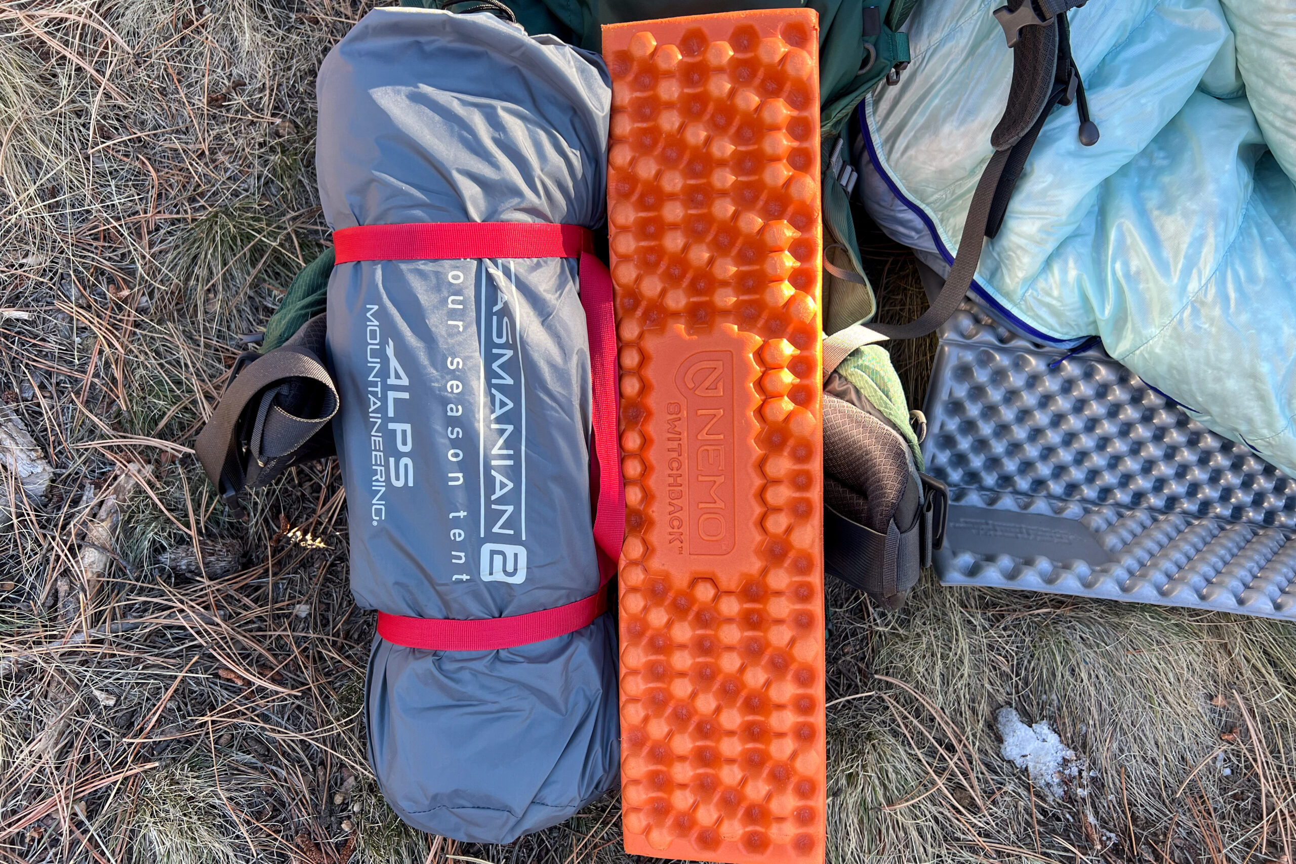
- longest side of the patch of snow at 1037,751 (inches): 3
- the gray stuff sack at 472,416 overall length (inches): 20
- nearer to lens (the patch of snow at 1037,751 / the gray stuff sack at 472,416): gray stuff sack
